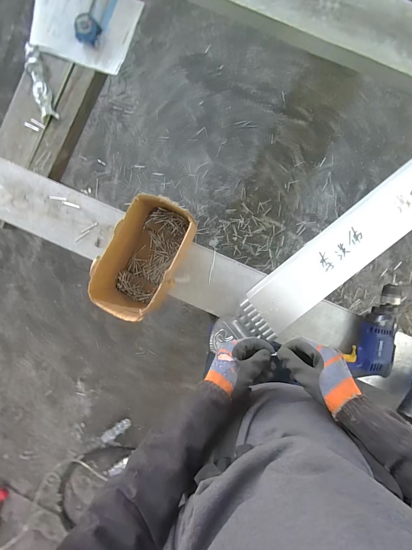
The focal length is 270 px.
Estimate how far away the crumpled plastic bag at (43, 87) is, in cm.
74.9
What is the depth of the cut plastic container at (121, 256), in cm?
63.3
